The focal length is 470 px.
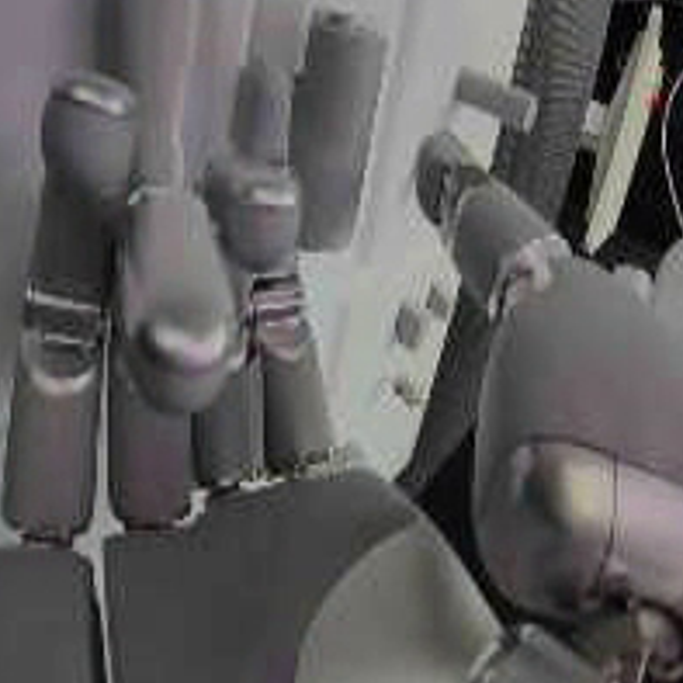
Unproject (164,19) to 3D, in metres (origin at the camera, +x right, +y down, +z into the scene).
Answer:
(-0.042, -0.058, 0.090)

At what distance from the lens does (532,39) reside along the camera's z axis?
0.314 metres

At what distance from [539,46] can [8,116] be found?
0.380 meters

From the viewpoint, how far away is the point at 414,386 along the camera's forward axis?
0.307m

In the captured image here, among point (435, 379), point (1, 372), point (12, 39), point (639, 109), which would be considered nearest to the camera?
point (12, 39)

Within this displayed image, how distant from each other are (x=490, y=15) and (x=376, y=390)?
205 millimetres

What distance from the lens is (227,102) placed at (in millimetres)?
119

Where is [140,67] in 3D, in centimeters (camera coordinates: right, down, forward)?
(-4.8, -4.9, 9.4)

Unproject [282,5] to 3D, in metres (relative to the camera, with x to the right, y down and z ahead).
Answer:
(-0.017, -0.078, 0.118)

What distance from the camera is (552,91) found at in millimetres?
403

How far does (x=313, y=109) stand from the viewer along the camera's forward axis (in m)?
0.130

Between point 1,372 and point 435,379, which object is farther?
point 435,379

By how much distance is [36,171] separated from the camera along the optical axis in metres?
0.096

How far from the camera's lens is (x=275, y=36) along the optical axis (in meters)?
0.121

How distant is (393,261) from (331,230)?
107mm

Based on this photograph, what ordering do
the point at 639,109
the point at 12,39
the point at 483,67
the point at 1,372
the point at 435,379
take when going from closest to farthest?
the point at 12,39 < the point at 1,372 < the point at 483,67 < the point at 435,379 < the point at 639,109

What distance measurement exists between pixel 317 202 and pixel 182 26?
0.062m

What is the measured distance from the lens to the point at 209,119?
0.117m

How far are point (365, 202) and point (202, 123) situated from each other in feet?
0.355

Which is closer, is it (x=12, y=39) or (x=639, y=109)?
(x=12, y=39)

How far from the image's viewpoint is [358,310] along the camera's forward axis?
0.814 feet

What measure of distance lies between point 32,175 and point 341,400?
8.16 inches
